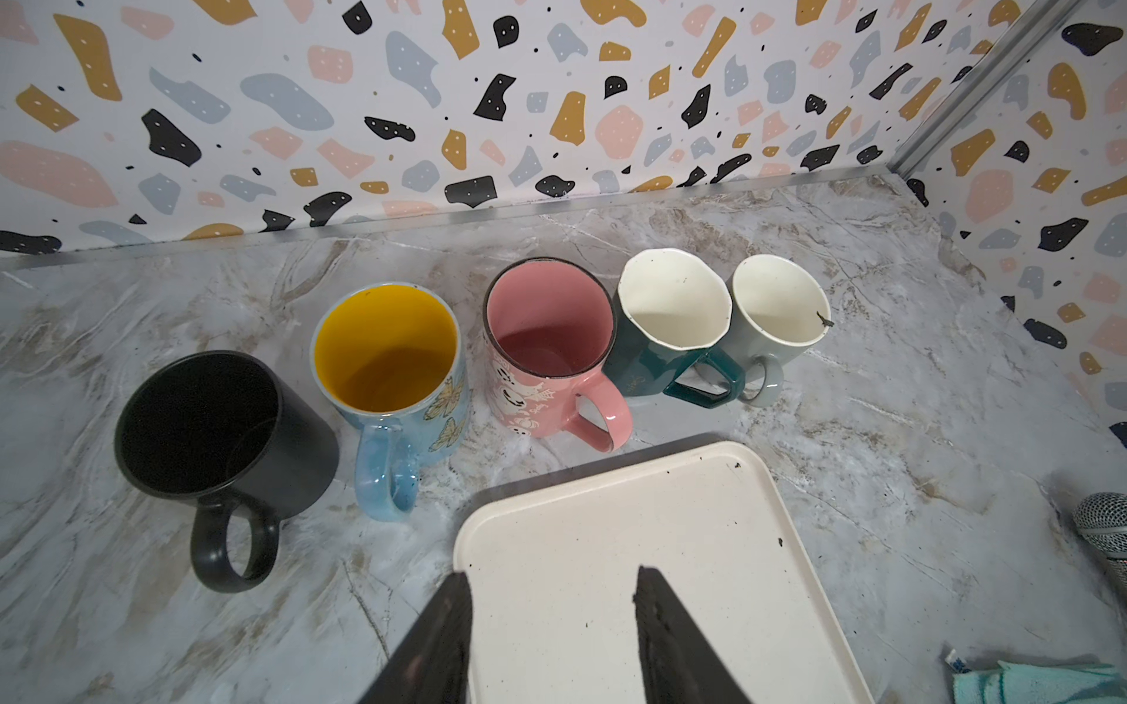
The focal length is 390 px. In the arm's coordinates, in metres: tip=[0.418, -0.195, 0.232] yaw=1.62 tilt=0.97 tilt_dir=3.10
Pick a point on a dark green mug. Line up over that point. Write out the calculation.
Dark green mug: at (671, 297)
Where the gripper would land: (511, 601)
Error right in the image ≈ 0.116 m
Error up in the image ≈ 0.202 m
Image right, in the arm's axes = (cos(yaw), sin(yaw)) = (cos(1.62), sin(1.62)) = (-0.049, 0.999)
Image up, in the arm's axes = (-sin(yaw), cos(yaw)) = (-0.999, -0.049)
Move = error right × image right + error up × image up = 0.116 × (-0.049, 0.999) + 0.202 × (-0.999, -0.049) = (-0.207, 0.106) m
Target = tip + move = (0.418, -0.195) + (-0.207, 0.106) = (0.211, -0.089) m
Length of the move = √((-0.207)² + 0.106²) = 0.233 m
Lined up to begin with (within 0.02 m)? 0.233 ≥ 0.02, so no
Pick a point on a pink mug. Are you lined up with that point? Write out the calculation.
Pink mug: at (549, 316)
Where the gripper would land: (511, 601)
Error right in the image ≈ 0.018 m
Error up in the image ≈ 0.183 m
Image right, in the arm's axes = (cos(yaw), sin(yaw)) = (cos(1.62), sin(1.62)) = (-0.049, 0.999)
Image up, in the arm's axes = (-sin(yaw), cos(yaw)) = (-0.999, -0.049)
Move = error right × image right + error up × image up = 0.018 × (-0.049, 0.999) + 0.183 × (-0.999, -0.049) = (-0.184, 0.009) m
Target = tip + move = (0.418, -0.195) + (-0.184, 0.009) = (0.234, -0.186) m
Length of the move = √((-0.184)² + 0.009²) = 0.184 m
Lined up (within 0.02 m)? 0.184 ≥ 0.02, so no
